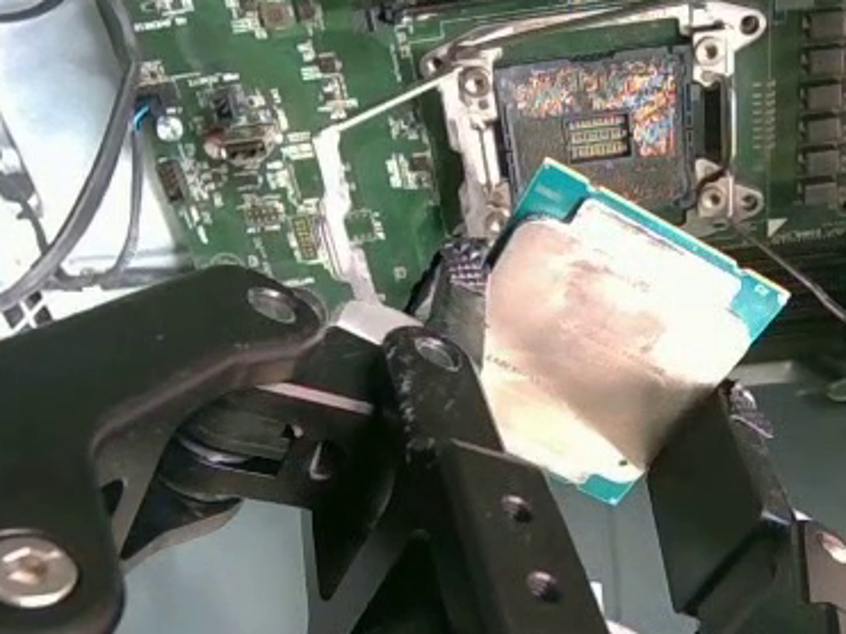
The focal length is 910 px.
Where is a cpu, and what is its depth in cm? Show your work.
Pixel: (612, 343)
Edge pixels: (487, 280), (695, 397)
Size in pixels = √((695 - 487)² + (397 - 280)²) = 239 px
Actual size ≈ 3.9 cm
Distance = focal length × actual size / size in pixels = 910 × 3.9 / 239 = 14.8 cm
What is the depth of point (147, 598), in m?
0.276
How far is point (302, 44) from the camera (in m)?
0.271
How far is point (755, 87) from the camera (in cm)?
27.5
